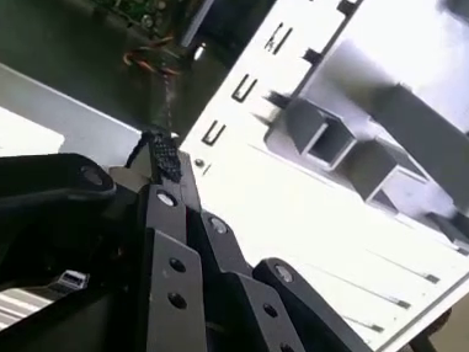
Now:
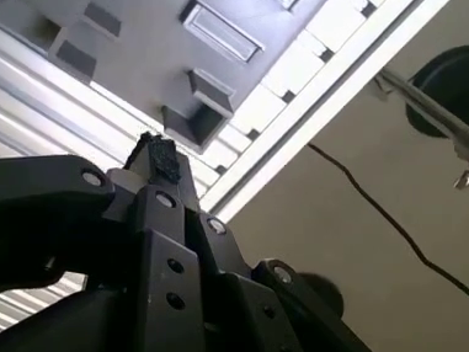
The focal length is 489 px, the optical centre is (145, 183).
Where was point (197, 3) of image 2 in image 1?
out of view
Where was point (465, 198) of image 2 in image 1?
out of view
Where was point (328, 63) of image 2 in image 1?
out of view
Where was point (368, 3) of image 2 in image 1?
out of view
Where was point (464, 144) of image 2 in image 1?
out of view
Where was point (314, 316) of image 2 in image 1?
on the gripper
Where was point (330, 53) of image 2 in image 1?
out of view
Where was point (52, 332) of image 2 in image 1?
on the gripper
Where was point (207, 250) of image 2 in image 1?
on the gripper
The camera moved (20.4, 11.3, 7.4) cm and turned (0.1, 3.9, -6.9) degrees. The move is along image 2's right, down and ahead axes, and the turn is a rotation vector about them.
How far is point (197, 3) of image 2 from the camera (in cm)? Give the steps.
Same point in image 1: out of view, so can't triangulate
Depth by eye ≈ 32.3 cm
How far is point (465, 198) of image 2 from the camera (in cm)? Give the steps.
Same point in image 1: out of view, so can't triangulate
Depth by eye ≈ 136.9 cm
